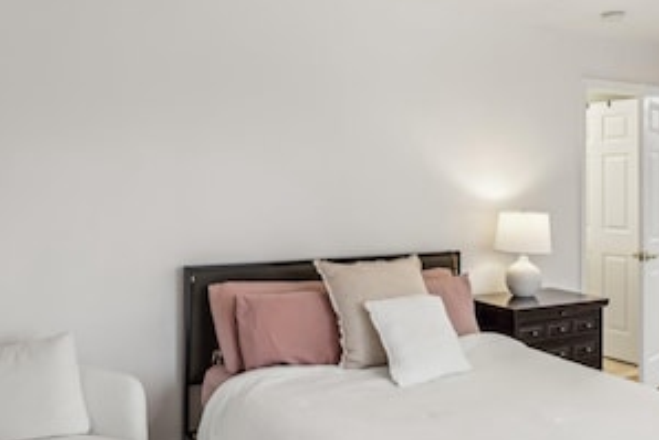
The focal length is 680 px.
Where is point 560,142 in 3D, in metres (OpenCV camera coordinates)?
(1.56, -0.52, 4.51)

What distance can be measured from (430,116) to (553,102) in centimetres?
103

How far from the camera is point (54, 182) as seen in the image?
10.0ft

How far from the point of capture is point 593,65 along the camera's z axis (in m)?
4.63

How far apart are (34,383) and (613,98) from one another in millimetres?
4257

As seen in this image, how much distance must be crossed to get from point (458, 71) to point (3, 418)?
298 cm

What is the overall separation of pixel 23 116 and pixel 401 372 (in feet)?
6.41

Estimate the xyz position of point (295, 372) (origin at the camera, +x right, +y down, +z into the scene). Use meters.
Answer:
(-0.14, 0.63, 2.88)

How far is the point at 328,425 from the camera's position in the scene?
91.4 inches

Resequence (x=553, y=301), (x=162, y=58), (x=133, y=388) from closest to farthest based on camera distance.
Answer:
(x=133, y=388), (x=162, y=58), (x=553, y=301)

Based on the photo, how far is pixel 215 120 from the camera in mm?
3390

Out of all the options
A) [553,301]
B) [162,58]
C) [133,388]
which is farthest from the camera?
[553,301]

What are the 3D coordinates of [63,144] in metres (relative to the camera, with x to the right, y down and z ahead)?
(-1.18, -0.34, 3.07)

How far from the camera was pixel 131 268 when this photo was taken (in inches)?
127

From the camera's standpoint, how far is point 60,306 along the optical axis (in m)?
3.10

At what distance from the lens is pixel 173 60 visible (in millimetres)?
3285

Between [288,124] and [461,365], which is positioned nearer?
[461,365]

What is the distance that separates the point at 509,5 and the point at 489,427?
101 inches

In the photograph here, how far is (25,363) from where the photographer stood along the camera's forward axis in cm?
268

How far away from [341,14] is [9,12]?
164 centimetres

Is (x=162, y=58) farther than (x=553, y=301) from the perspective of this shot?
No

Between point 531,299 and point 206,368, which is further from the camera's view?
point 531,299

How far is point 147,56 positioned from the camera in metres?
3.23
